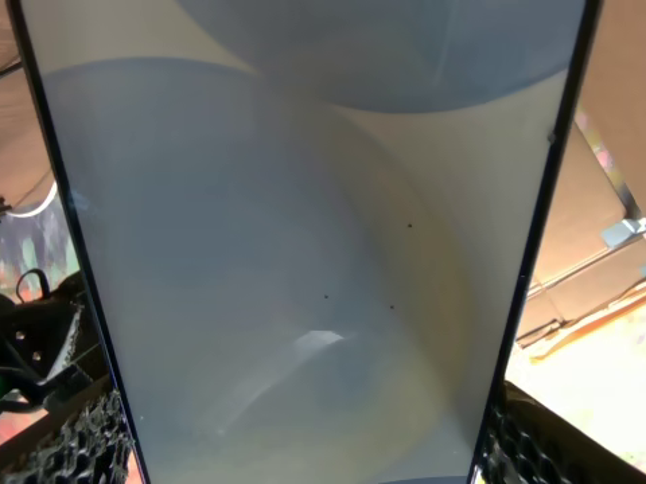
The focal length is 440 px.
Checking: how far is pixel (265, 334) from my camera right now? Reply in plain English.
Answer:
Its depth is about 3.0 inches.
please estimate depth for pixel (425, 152)
Reply in plain English.
Answer:
Approximately 2.5 inches.
What is the true 3D distance from pixel (240, 118) to pixel (265, 334)? Reply in plain English.
Answer:
It comes to 1.4 inches.
